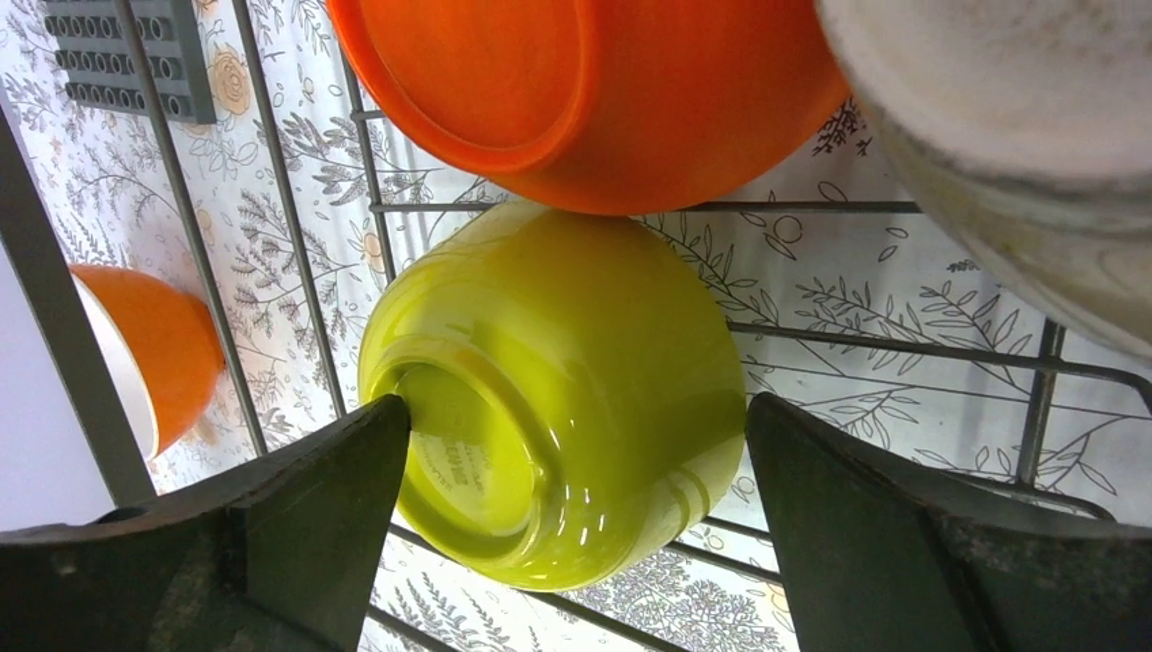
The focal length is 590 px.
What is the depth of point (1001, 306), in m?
0.134
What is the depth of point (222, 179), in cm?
29.4
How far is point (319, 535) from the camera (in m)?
0.098
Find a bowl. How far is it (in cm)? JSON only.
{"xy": [557, 360], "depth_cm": 11.9}
